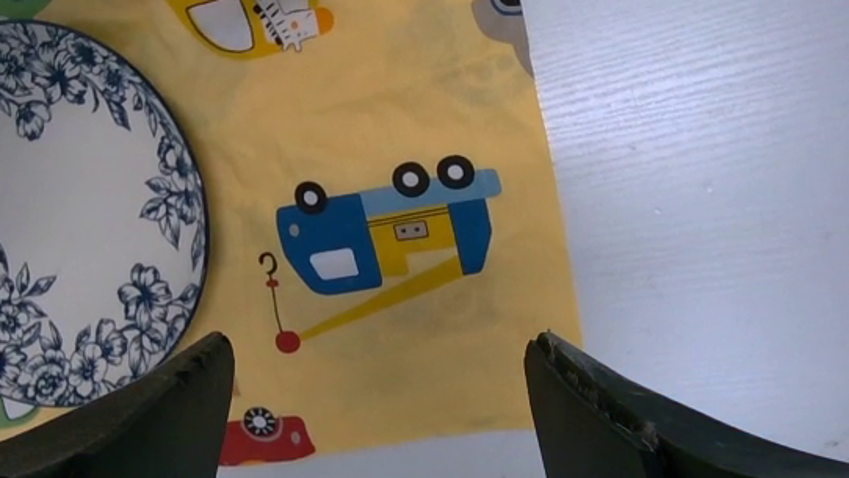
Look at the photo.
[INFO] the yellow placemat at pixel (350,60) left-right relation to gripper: left
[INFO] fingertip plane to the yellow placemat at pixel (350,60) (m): 0.20
